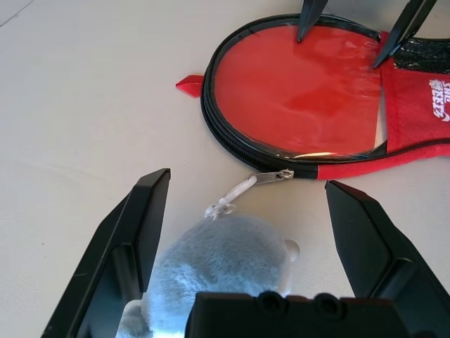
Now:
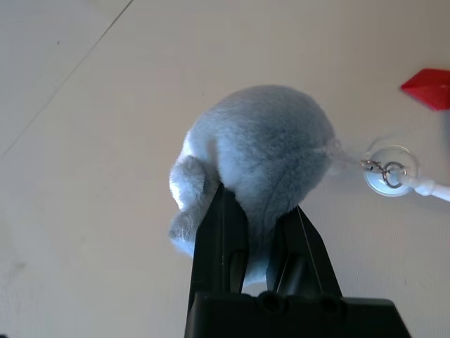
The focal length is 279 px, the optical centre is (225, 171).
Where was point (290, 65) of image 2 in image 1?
[105, 86]
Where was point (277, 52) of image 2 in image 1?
[97, 79]
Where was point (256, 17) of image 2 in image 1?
[85, 58]
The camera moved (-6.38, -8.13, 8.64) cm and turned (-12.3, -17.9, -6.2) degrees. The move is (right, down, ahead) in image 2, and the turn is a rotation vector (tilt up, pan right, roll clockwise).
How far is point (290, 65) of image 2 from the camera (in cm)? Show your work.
Match in image 1: (105, 86)
Lens distortion: small
Without the rotation = (105, 86) rotated by (12.3, 17.9, 6.2) degrees = (205, 16)
Parallax in x = 205 − 290 = -85 px
Pixels from centre = 205 − 225 = -20 px
Depth = (focal length × move right − pixels from centre × move ahead) ÷ parallax = (279 × (-6.38) − (-20) × 8.64) ÷ (-85) = (-1780.02 − (-172.8)) ÷ (-85) = -1607.22 ÷ (-85) = 18.9 cm
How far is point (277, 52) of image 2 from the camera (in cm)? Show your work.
Match in image 1: (97, 79)
Lens distortion: small
Without the rotation = (97, 79) rotated by (12.3, 17.9, 6.2) degrees = (198, 8)
Parallax in x = 198 − 277 = -79 px
Pixels from centre = 198 − 225 = -27 px
Depth = (focal length × move right − pixels from centre × move ahead) ÷ parallax = (279 × (-6.38) − (-27) × 8.64) ÷ (-79) = (-1780.02 − (-233.28)) ÷ (-79) = -1546.74 ÷ (-79) = 19.6 cm
